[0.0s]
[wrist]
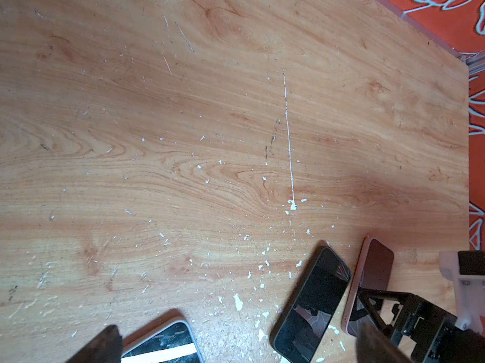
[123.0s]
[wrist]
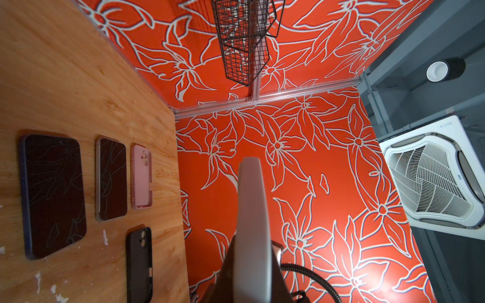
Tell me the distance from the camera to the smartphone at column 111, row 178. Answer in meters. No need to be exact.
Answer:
Close to 0.34 m.
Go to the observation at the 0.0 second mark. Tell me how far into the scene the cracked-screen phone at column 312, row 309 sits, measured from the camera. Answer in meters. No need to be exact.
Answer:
0.33 m from the camera.
